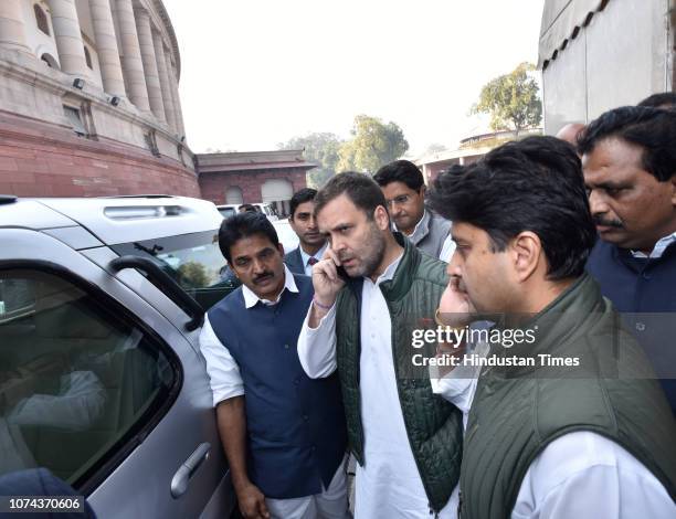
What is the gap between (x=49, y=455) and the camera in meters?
1.18

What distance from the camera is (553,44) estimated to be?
446 cm

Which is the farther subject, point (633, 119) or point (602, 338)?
point (633, 119)

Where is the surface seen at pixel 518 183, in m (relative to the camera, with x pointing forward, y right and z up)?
(0.88, 0.43, 0.18)

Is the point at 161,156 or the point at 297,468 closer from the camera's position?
the point at 297,468

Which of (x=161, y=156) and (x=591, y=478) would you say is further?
(x=161, y=156)

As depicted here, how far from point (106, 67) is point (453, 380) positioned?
18204 mm

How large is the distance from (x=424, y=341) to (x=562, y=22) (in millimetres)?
4427

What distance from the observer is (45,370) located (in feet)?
4.21

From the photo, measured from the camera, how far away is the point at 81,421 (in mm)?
1255

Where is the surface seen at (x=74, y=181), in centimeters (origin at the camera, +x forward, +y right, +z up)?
(1013, -726, 215)

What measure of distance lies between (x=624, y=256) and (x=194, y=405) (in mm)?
2021

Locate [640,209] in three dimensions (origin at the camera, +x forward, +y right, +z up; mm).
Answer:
(1503, 1235, 206)

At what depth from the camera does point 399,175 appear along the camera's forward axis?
11.0 feet

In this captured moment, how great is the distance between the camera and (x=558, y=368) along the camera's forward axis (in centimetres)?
78

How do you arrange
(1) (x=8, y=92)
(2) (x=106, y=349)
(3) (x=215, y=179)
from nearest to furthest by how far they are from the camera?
(2) (x=106, y=349) → (1) (x=8, y=92) → (3) (x=215, y=179)

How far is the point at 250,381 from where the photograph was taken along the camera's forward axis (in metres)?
1.75

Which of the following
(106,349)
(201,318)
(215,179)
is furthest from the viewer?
(215,179)

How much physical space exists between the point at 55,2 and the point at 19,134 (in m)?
7.27

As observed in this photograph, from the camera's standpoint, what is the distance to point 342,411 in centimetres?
192

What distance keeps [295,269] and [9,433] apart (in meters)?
2.56

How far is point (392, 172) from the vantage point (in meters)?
3.38

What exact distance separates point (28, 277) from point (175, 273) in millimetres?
965
